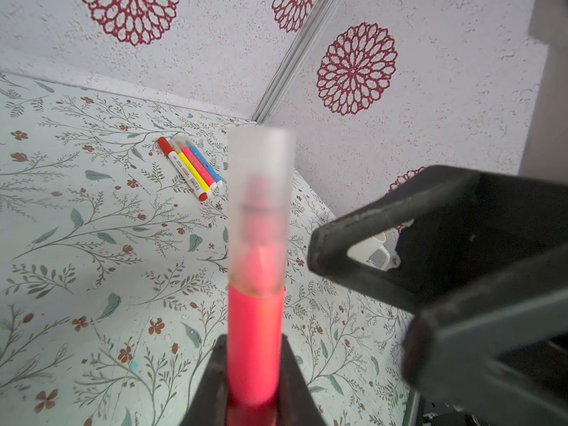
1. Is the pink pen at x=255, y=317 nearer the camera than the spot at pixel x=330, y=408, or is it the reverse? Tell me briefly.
Looks like the pink pen at x=255, y=317.
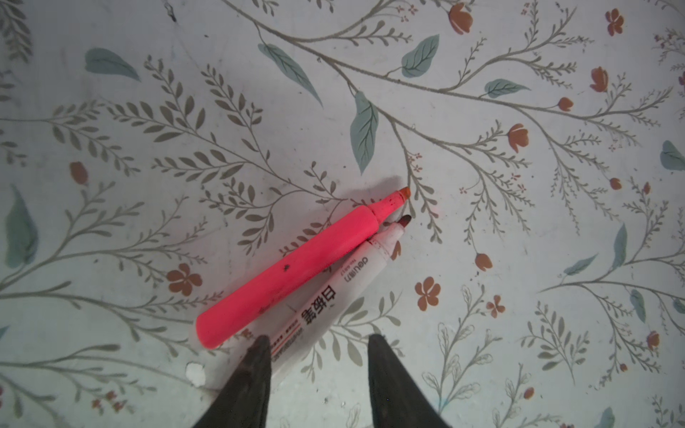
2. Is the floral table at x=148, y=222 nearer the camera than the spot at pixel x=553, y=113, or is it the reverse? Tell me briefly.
Looks like the floral table at x=148, y=222.
